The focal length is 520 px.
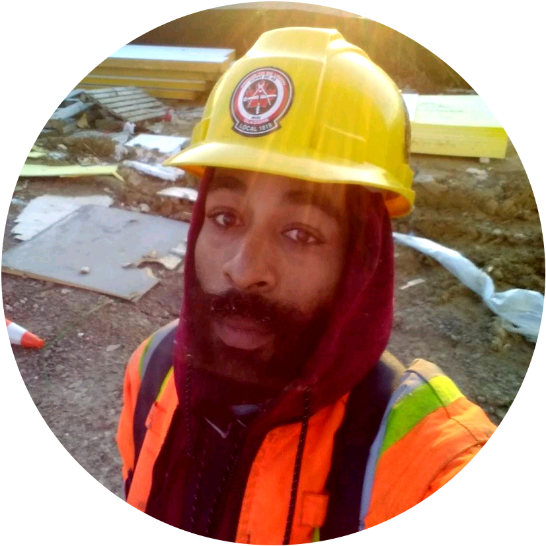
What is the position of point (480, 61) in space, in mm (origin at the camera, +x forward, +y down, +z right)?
(9789, -3954, 3880)

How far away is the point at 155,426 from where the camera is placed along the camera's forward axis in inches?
63.6

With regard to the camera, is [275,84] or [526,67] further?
[526,67]

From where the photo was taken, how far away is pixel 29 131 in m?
7.82

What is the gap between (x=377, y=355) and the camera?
152 centimetres

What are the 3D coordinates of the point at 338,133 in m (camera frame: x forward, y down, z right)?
(1.52, -0.40, 0.19)

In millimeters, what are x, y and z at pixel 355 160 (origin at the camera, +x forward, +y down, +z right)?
(1525, -326, 241)

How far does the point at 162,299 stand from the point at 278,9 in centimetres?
846

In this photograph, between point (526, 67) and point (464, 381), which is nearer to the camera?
point (464, 381)

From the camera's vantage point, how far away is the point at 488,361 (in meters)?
3.93

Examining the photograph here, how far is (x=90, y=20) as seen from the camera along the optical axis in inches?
462

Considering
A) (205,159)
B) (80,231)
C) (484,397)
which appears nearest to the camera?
(205,159)

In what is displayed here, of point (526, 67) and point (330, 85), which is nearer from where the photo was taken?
point (330, 85)

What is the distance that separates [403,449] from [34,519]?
2344 mm

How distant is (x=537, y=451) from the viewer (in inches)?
125

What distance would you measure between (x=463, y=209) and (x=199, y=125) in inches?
194

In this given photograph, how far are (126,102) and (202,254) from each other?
770cm

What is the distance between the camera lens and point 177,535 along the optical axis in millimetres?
1497

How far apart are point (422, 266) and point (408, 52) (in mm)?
6720

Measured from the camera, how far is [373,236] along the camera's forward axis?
149 cm

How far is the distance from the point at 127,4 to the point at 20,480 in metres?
12.5

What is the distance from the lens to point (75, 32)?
12.0 metres

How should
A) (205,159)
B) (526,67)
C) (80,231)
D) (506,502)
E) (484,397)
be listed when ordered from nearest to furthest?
(506,502) → (205,159) → (484,397) → (80,231) → (526,67)
